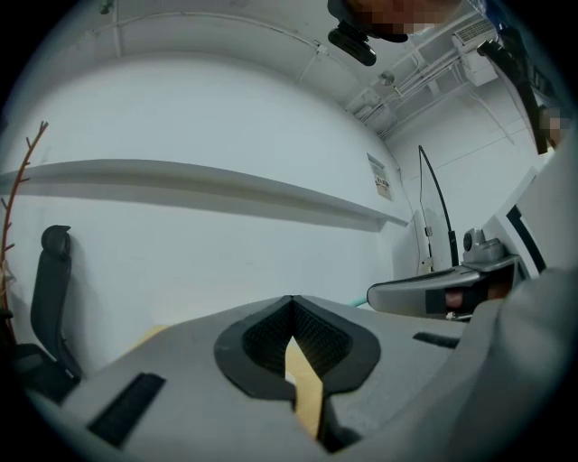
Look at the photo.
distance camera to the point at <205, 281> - 56.9 centimetres
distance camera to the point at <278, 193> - 83.2 centimetres
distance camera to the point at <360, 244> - 116.6 centimetres
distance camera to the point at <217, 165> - 55.2 centimetres
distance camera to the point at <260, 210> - 77.9 centimetres
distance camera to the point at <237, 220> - 70.6 centimetres
